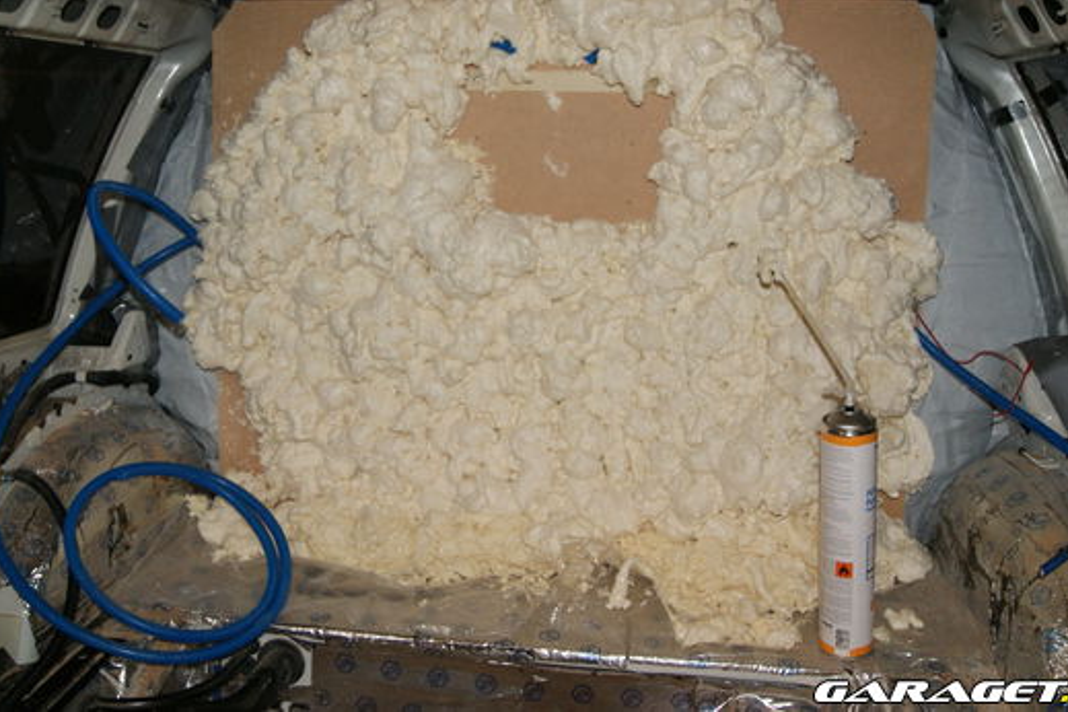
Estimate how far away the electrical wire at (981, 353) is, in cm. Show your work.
Edges: (915, 317), (1026, 371)
Physical span ≈ 16.6 cm
Span in pixels = sqrt((1026 - 915)^2 + (371 - 317)^2) = 123 px
Focal length ≈ 990 px
Depth = focal length * physical span / span in pixels = 990 * 16.6 / 123 = 133.6 cm
